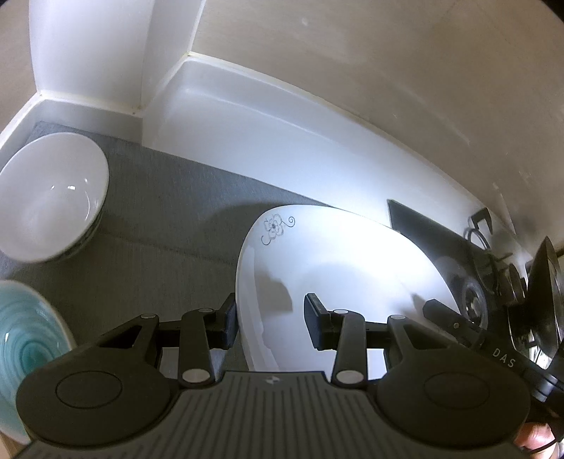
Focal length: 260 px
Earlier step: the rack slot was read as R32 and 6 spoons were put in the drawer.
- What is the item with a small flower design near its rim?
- It is a white oval dish.
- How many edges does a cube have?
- 12 edges
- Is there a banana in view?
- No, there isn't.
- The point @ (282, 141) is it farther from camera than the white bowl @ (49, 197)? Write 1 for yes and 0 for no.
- 1
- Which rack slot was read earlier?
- R32
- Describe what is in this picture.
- A black gripper is over a dark grey surface with a large white oval dish and, at the left, some bowls.
